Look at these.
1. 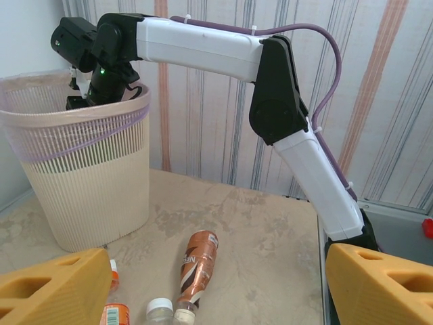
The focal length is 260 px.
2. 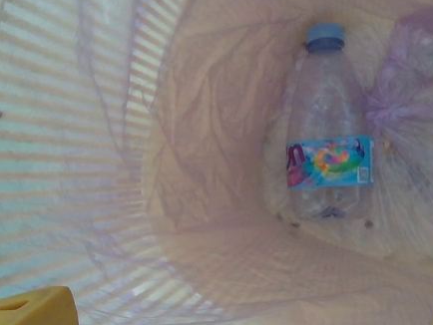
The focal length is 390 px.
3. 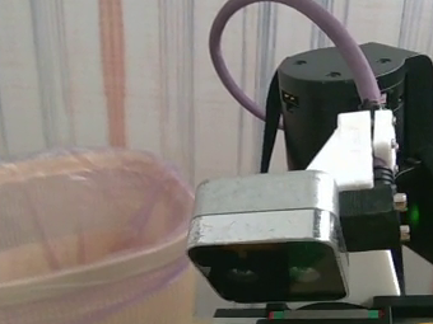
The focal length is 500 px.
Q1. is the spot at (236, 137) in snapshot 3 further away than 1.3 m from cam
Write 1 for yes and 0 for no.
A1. 0

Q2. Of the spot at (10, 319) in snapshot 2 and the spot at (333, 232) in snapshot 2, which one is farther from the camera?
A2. The spot at (333, 232) in snapshot 2 is deeper.

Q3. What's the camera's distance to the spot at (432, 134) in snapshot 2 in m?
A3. I'd say 0.328 m.

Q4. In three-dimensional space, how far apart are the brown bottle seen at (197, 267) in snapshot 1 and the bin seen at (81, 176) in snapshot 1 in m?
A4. Best guess: 0.250 m.

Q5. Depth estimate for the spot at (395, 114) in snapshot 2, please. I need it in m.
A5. Its depth is about 0.338 m.

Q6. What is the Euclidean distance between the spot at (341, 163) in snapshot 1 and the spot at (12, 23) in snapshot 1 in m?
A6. My estimate is 0.901 m.

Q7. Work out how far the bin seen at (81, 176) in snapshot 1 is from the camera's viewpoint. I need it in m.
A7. Maybe 0.441 m.

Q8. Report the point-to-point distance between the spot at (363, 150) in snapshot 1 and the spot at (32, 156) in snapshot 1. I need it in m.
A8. That's roughly 0.722 m.

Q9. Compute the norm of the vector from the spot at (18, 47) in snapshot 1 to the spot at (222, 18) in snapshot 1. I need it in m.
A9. The distance is about 0.515 m.

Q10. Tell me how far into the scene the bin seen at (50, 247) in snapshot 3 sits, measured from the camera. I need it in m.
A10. That's 0.630 m.

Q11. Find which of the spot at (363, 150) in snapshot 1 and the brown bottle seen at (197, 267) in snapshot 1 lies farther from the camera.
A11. The spot at (363, 150) in snapshot 1 is farther.

